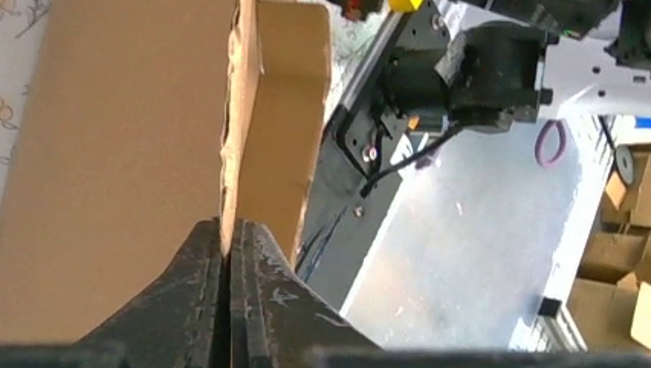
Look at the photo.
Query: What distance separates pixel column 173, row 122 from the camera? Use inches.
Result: 6.9
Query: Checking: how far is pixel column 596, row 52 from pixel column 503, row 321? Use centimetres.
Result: 44.9
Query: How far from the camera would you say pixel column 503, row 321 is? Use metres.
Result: 0.871
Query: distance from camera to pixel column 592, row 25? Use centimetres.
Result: 33.3
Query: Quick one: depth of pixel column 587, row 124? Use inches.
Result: 41.2
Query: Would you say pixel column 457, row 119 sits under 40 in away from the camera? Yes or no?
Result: Yes.
